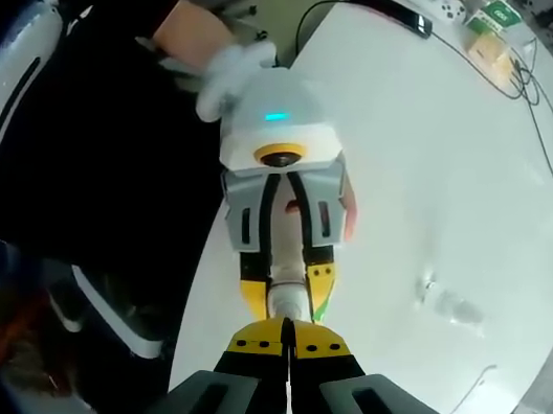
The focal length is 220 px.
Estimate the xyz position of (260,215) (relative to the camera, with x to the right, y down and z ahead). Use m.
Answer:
(-0.012, 0.007, 0.163)

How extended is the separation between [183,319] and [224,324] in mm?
56

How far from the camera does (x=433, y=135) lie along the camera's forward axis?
234mm

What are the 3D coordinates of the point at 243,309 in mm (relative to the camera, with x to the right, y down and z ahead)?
(-40, 118, 236)

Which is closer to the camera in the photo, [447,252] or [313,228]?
[313,228]

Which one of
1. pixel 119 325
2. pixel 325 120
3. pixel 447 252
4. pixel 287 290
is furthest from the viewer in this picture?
pixel 119 325

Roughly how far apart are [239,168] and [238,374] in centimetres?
11.3

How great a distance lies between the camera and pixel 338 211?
0.16 m

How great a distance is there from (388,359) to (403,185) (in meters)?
0.23

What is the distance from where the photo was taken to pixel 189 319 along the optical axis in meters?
0.24

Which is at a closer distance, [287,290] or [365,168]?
[287,290]

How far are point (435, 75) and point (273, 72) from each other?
12.37 inches

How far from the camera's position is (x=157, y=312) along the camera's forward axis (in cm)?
29.1

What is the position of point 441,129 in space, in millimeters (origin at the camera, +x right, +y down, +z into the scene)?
(226, -113, 233)

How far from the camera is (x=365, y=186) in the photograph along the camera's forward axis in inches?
9.29

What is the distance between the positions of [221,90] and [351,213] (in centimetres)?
13.2

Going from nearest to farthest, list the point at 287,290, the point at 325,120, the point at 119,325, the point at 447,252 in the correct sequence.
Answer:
the point at 325,120 < the point at 287,290 < the point at 447,252 < the point at 119,325

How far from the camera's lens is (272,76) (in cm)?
10.0

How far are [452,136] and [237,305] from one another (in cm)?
36.7

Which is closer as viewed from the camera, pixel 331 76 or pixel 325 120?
pixel 325 120

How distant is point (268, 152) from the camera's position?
107 millimetres

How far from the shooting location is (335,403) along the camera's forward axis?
1.66 inches

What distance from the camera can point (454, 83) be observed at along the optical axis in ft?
0.77
